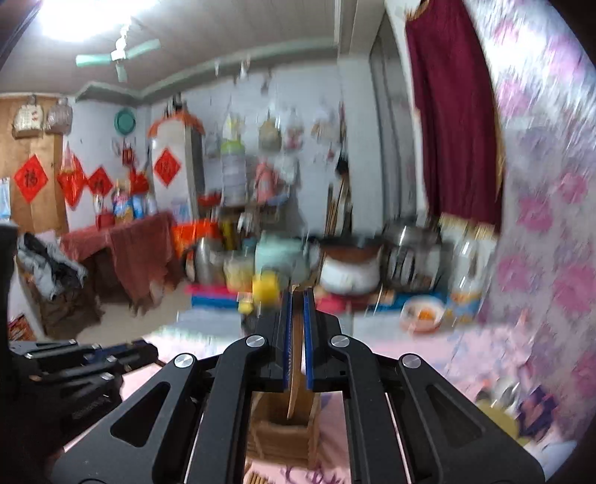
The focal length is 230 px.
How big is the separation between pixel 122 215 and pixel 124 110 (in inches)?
70.48

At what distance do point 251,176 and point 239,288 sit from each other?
1538 mm

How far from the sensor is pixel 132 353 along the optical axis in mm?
118

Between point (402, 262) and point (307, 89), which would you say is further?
point (307, 89)

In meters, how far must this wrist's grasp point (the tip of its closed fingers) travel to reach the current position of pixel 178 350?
0.534

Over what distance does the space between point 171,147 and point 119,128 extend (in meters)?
0.952

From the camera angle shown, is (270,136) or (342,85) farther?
(270,136)

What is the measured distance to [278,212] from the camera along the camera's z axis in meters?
2.103

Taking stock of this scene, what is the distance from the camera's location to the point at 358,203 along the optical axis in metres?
2.106

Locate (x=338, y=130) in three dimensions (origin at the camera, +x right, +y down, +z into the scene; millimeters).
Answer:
(396, -1072, 2084)

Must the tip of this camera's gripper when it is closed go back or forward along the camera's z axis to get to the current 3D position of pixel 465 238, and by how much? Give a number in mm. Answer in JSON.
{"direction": "forward", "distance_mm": 369}

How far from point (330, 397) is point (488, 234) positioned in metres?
0.525

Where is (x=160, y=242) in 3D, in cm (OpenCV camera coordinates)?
(-121.4, 3.5, 175.3)

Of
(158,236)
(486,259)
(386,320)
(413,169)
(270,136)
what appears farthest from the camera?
(270,136)

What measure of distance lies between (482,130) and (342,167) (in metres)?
1.800

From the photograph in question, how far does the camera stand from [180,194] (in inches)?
84.40

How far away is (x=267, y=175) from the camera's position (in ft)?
6.456

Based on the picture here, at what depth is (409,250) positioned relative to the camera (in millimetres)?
722

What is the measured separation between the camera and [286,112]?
2116 millimetres

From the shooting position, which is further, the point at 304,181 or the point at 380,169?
the point at 304,181

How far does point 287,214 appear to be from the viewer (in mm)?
2408

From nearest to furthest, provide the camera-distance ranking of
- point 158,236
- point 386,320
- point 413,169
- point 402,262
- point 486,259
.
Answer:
point 486,259
point 386,320
point 402,262
point 158,236
point 413,169

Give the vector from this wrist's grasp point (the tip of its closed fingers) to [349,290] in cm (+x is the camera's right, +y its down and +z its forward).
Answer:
(17.3, 14.3, 63.0)

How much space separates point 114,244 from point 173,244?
0.705 metres

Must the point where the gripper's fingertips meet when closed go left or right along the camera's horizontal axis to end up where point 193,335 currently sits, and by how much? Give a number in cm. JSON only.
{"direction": "left", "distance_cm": 31.6}

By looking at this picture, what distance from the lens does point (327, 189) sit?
2289 millimetres

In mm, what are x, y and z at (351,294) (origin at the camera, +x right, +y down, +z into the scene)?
(184, 194, 764)
